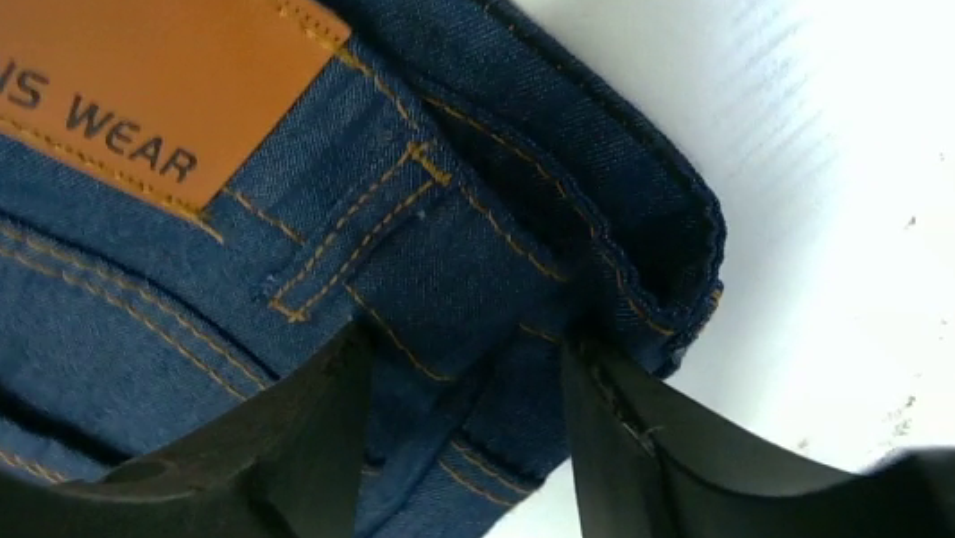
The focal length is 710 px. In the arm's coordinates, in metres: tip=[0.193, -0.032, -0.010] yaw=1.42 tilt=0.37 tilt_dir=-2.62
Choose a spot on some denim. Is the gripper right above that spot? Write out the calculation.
Denim: pixel (459, 194)
Going straight down, the gripper lands at: (465, 336)
Gap right in the image ≈ 0.001 m
Gap up in the image ≈ 0.039 m
Image right, in the arm's axes = (cos(yaw), sin(yaw)) = (cos(1.42), sin(1.42)) = (0.150, 0.989)
Image up, in the arm's axes = (-sin(yaw), cos(yaw)) = (-0.989, 0.150)
Move = gap right * image right + gap up * image up = 0.001 * (0.150, 0.989) + 0.039 * (-0.989, 0.150) = (-0.038, 0.007) m
New position = tip + move = (0.193, -0.032) + (-0.038, 0.007) = (0.155, -0.025) m
Length of the move = sqrt((-0.038)^2 + 0.007^2) = 0.039 m
Lined up (within 0.02 m)? 0.039 >= 0.02, so no
